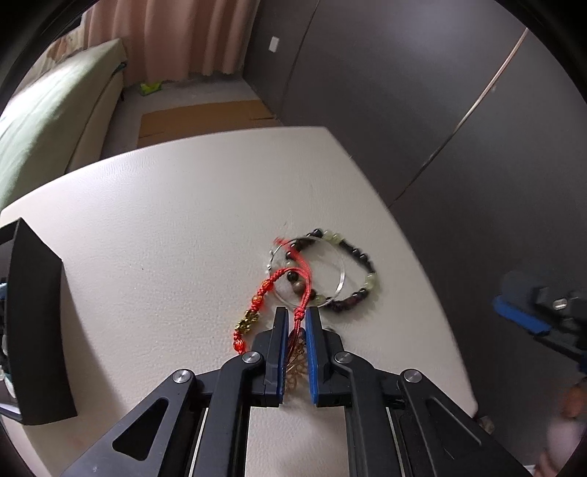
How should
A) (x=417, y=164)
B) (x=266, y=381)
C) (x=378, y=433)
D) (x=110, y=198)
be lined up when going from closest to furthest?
(x=378, y=433)
(x=266, y=381)
(x=110, y=198)
(x=417, y=164)

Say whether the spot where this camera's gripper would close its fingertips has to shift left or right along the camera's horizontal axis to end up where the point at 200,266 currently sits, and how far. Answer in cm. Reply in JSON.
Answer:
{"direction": "left", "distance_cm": 6.1}

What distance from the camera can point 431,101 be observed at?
364 millimetres

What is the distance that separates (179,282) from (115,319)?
0.051 metres

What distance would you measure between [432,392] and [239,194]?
17.3 cm

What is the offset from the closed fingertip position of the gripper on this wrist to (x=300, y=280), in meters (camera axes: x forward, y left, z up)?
(0.015, -0.003, 0.018)

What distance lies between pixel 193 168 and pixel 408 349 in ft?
0.744

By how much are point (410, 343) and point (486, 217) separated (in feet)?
1.333

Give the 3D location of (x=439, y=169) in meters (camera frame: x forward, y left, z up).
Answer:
(0.421, -0.335, 0.199)

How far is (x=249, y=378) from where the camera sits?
71 millimetres

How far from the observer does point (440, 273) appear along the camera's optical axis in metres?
0.493

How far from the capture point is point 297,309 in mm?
136

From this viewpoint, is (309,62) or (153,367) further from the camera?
(309,62)

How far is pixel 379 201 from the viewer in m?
0.207

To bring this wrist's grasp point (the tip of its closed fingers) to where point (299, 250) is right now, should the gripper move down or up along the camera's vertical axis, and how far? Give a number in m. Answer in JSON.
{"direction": "up", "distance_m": 0.038}

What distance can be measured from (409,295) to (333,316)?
2.85 inches

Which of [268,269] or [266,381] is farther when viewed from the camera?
[268,269]

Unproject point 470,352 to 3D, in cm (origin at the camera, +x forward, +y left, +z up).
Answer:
(42.3, -46.4, -25.8)

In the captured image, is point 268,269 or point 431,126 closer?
point 268,269

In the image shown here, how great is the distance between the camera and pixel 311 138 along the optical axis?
22.8 centimetres

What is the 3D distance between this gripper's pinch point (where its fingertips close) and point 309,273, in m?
0.033

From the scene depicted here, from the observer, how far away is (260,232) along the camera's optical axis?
0.522 ft

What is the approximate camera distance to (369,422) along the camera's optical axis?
0.157 ft

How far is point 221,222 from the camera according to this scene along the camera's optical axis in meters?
0.155

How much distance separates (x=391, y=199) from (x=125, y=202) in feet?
1.994

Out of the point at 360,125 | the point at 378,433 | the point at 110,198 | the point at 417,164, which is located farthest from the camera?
the point at 360,125

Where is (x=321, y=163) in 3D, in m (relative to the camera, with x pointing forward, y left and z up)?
(0.210, -0.026, 0.090)
